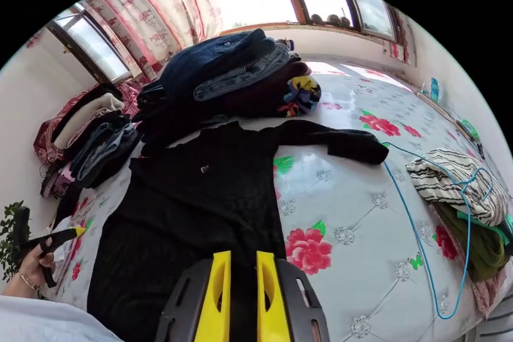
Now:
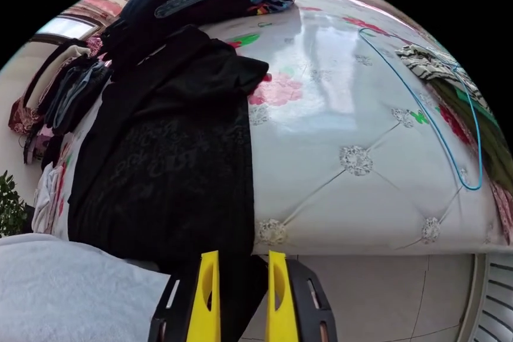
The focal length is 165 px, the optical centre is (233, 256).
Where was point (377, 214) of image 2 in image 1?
out of view
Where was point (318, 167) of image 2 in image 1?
[334, 334]
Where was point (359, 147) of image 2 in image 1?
[364, 315]
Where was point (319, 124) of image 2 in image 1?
[340, 297]
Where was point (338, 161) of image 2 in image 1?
[348, 329]
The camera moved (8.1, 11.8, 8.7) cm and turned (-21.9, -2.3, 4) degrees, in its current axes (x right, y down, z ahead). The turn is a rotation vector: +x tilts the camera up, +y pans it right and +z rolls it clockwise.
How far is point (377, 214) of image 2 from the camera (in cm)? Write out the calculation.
Same point in image 1: out of view, so can't triangulate
Depth ~ 13.3 cm
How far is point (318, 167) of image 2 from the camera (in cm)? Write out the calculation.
Same point in image 1: (334, 334)
Lens distortion: too large to triangulate
Depth ~ 14.7 cm
